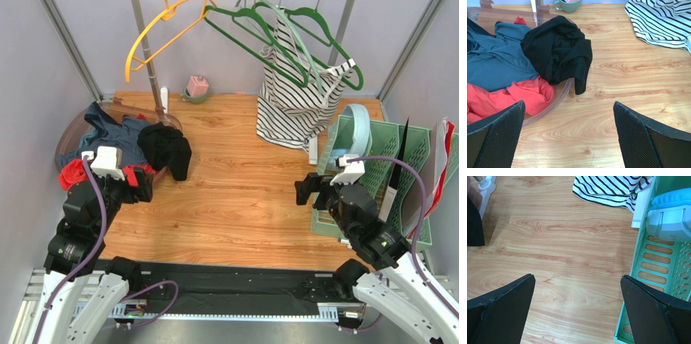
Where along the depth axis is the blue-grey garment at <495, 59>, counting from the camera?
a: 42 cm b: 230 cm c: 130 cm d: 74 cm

a

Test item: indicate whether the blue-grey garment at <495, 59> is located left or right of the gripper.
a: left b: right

a

